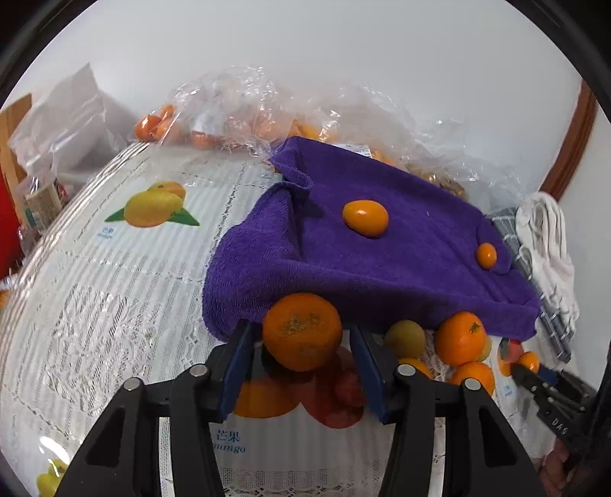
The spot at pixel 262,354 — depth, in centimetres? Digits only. 12.1
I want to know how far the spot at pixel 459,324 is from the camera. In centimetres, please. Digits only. 13.4
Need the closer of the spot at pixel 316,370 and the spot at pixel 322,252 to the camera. spot at pixel 316,370
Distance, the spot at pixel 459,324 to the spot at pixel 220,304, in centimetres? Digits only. 15.5
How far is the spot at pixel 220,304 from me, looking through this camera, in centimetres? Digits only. 11.4
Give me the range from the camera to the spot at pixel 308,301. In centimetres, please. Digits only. 11.3
